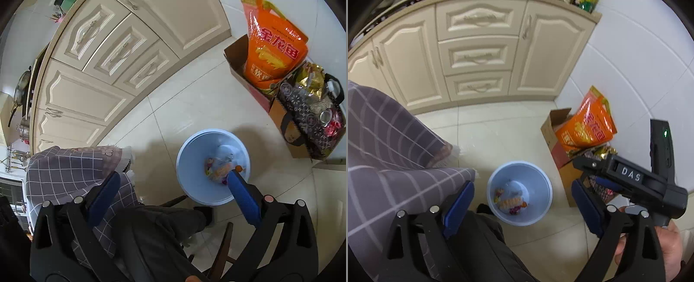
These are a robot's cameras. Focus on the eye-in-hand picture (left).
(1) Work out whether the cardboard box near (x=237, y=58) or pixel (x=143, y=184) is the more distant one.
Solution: Pixel (x=143, y=184) is the more distant one.
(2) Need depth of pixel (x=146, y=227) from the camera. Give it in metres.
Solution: 0.230 metres, roughly.
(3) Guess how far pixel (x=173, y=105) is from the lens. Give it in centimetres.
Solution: The depth is 83.5 centimetres.
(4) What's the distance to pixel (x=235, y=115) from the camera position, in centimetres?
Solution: Roughly 63.2 centimetres.
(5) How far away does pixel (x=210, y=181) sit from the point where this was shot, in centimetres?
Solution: It's roughly 58.6 centimetres from the lens.
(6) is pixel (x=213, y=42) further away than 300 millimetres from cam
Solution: yep
